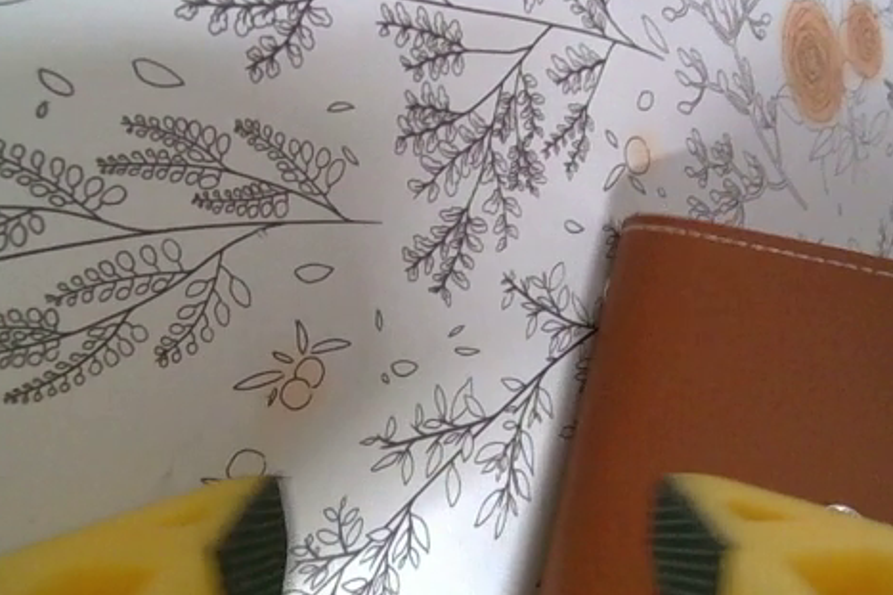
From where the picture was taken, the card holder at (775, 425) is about 5 inches away.
